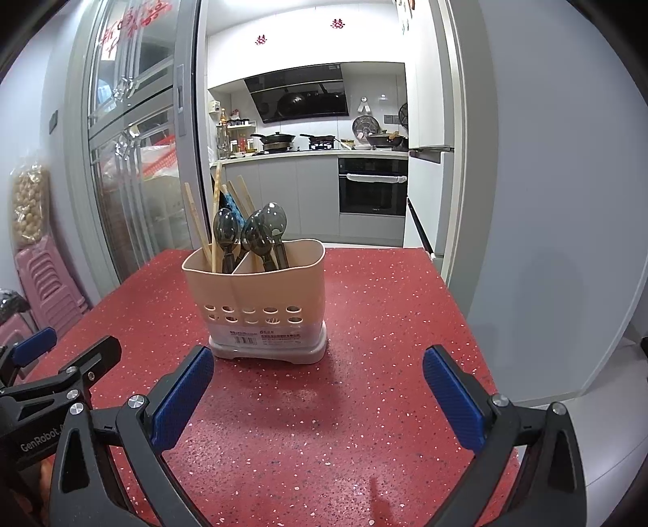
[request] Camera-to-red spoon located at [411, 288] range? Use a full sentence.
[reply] I'd need a view that shows the red spoon, and this one doesn't.
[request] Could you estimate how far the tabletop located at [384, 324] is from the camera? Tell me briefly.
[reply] Roughly 346 mm from the viewpoint.
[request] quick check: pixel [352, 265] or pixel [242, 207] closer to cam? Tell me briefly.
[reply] Pixel [242, 207] is closest.
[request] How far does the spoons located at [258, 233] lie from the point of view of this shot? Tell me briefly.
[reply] Roughly 285 mm from the viewpoint.
